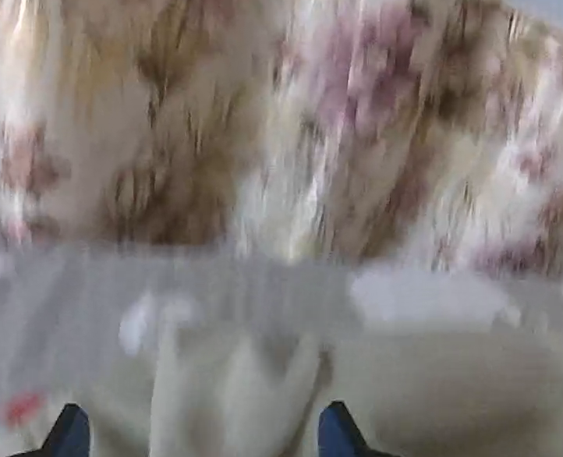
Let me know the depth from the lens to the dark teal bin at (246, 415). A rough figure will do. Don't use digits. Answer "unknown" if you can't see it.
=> unknown
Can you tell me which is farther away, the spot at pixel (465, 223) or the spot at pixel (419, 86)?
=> The spot at pixel (465, 223).
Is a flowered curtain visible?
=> Yep.
